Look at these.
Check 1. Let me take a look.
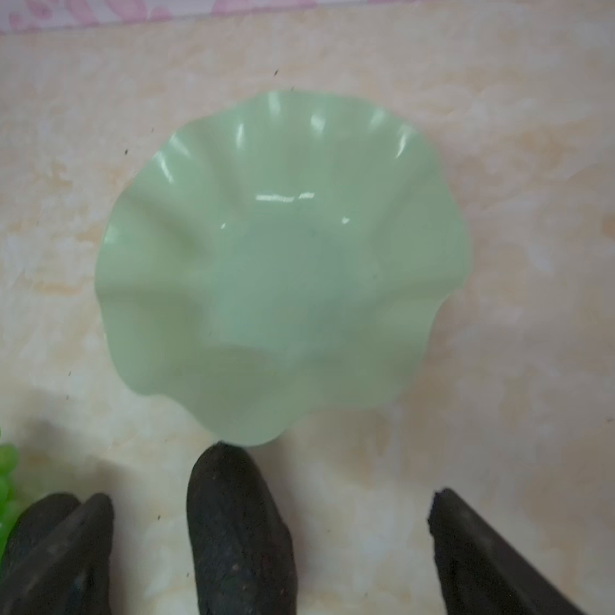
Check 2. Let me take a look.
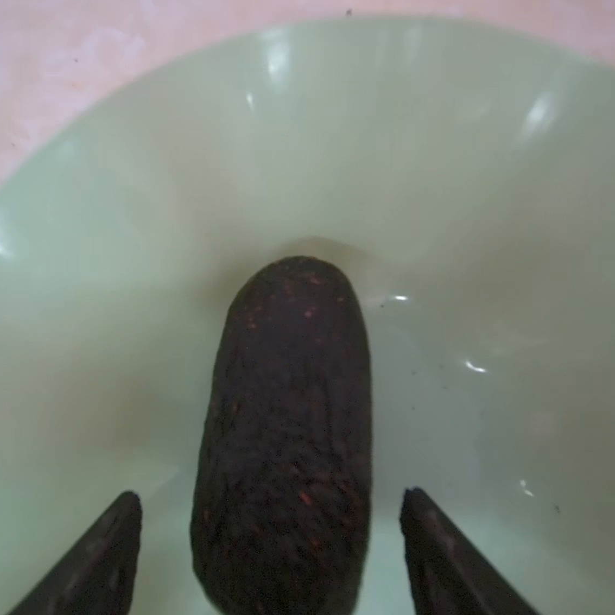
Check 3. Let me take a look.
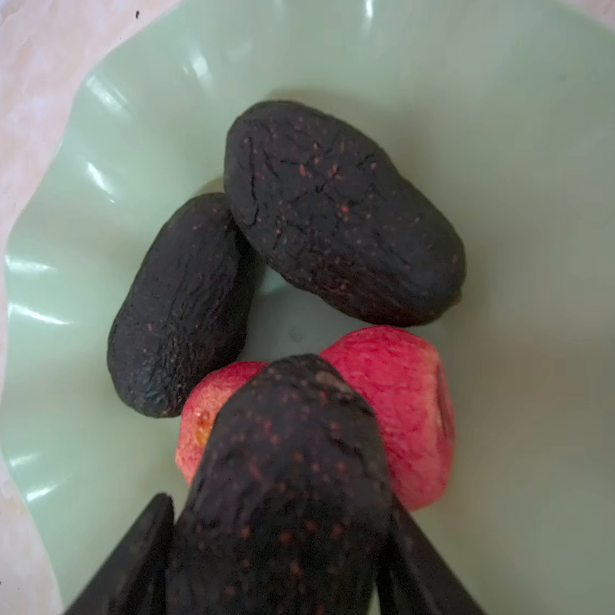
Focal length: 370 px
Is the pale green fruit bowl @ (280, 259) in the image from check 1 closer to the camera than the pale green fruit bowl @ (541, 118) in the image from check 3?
no
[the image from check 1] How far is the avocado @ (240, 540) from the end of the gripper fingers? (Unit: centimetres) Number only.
10.2
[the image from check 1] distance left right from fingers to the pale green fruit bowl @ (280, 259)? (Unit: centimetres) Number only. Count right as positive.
1.3
